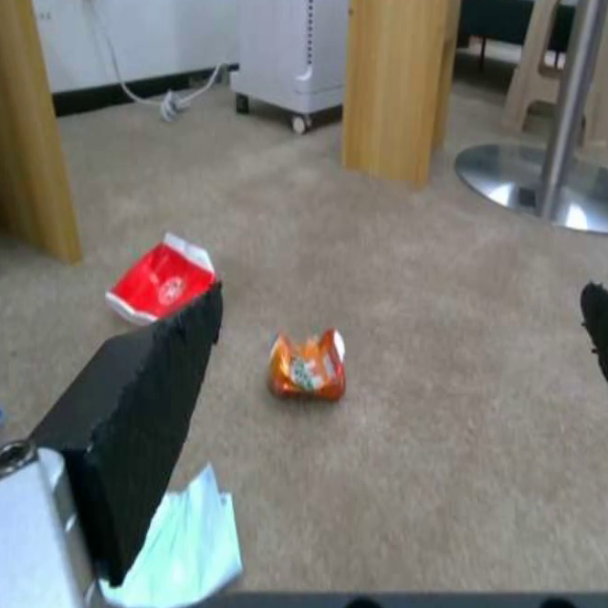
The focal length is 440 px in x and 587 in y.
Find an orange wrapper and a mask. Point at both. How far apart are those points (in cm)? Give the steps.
Orange wrapper: pixel (308, 365), depth ≈ 56.1 cm
Mask: pixel (175, 541), depth ≈ 38.9 cm
Gap across the image ≈ 13.6 cm
Depth gap = 56.1 - 38.9 = 17.2 cm
Distance = sqrt(gap across the image^2 + depth gap^2) = sqrt(13.6^2 + 17.2^2) = 21.9 cm
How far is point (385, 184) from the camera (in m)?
1.102
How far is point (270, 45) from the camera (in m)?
1.316
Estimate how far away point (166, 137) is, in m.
1.216
